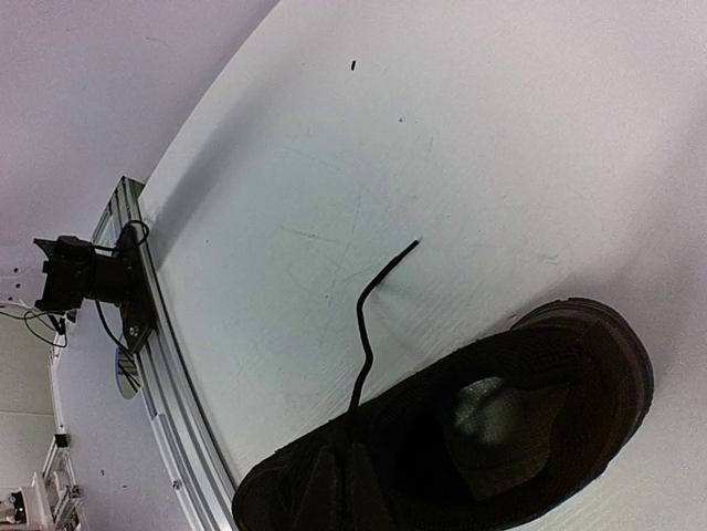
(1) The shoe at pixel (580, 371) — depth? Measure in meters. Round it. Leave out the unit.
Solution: 0.09
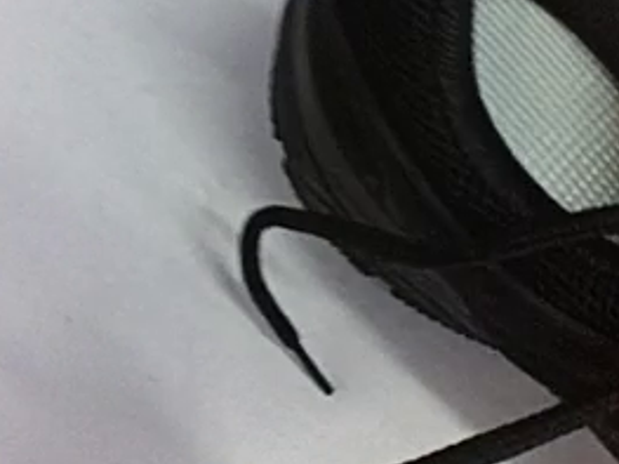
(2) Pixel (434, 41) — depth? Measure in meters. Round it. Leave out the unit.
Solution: 0.10
